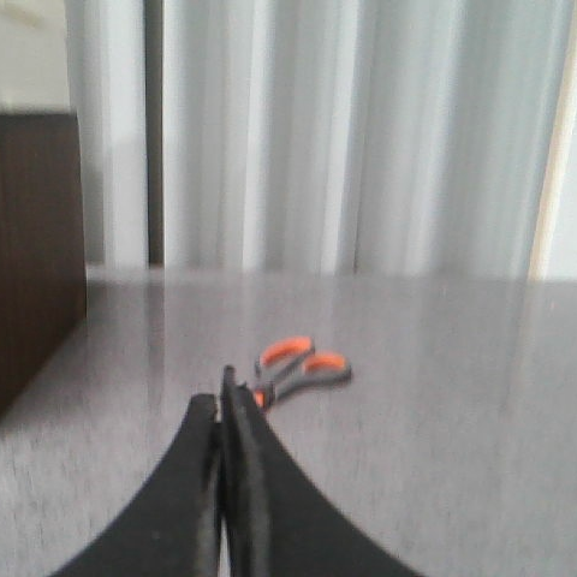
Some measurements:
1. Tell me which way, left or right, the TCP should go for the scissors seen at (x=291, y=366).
right
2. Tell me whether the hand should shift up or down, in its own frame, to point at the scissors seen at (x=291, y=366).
down
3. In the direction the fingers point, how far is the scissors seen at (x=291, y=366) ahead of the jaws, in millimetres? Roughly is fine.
357
